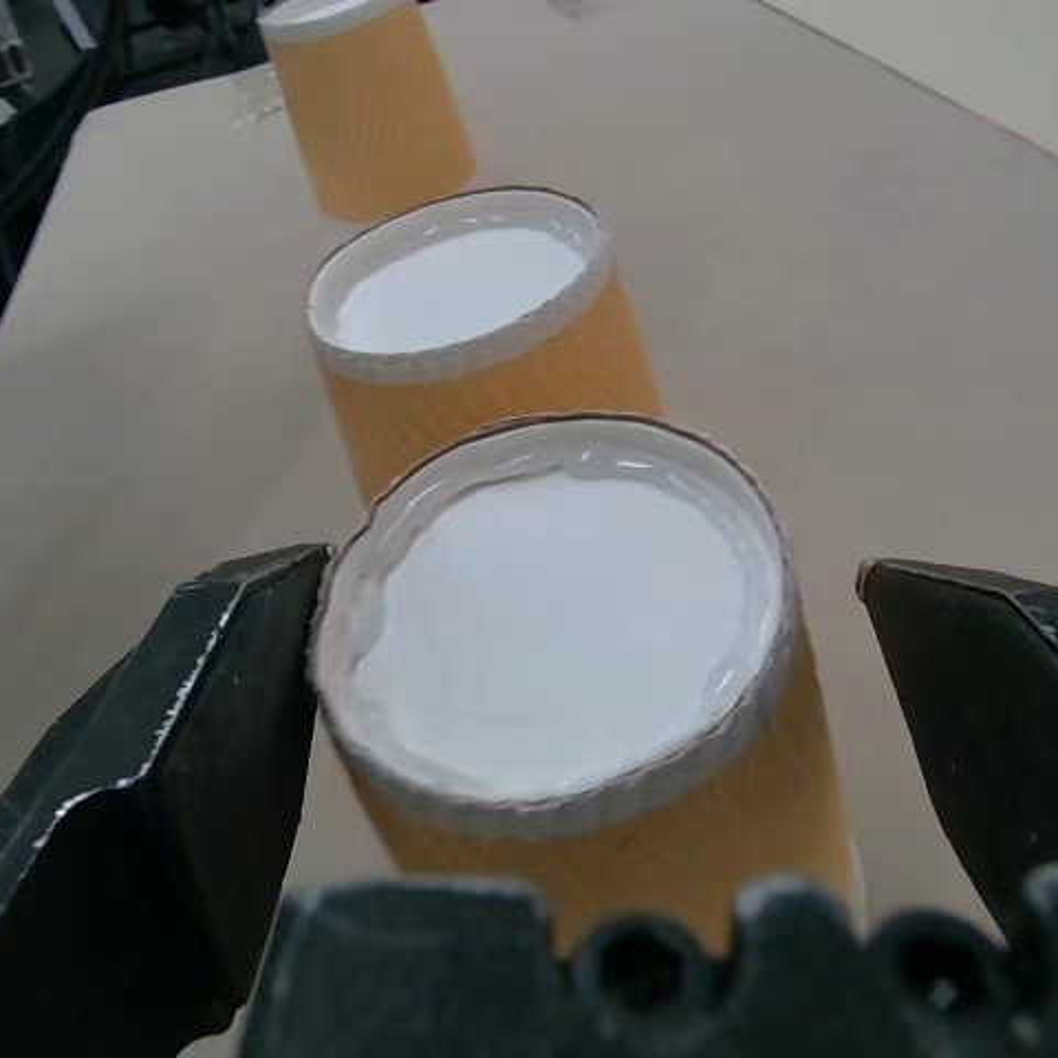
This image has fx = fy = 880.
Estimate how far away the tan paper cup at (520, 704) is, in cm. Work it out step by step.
Physical size: about 4.3 cm
Edge pixels: (337, 744), (807, 643)
Size in the image = sqrt((807 - 337)^2 + (744 - 643)^2) = 481 px
Depth = focal length * physical size / size in the image = 880 * 4.3 / 481 = 7.9 cm
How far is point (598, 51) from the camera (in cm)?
46.3
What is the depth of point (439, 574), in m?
0.088
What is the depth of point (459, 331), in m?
0.132
